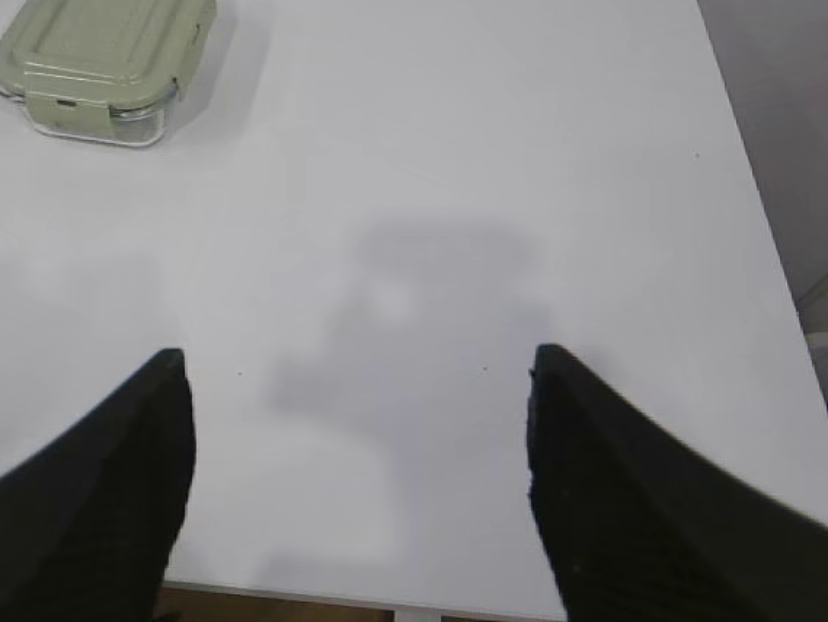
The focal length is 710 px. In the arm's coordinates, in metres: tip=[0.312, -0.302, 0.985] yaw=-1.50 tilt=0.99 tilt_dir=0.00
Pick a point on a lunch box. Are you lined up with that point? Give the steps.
Lunch box: pixel (105, 41)
Going straight down, the gripper lands at: (298, 583)
Error right in the picture ≈ -0.119 m
Error up in the picture ≈ 0.275 m
Picture right, in the arm's axes = (cos(yaw), sin(yaw)) = (cos(-1.50), sin(-1.50)) = (0.071, -0.997)
Picture up, in the arm's axes = (-sin(yaw), cos(yaw)) = (0.997, 0.071)
Move = error right × picture right + error up × picture up = -0.119 × (0.071, -0.997) + 0.275 × (0.997, 0.071) = (0.266, 0.138) m
Target = tip + move = (0.312, -0.302) + (0.266, 0.138) = (0.578, -0.164) m
Length of the move = √(0.266² + 0.138²) = 0.300 m
Lined up (within 0.02 m)? 0.300 ≥ 0.02, so no
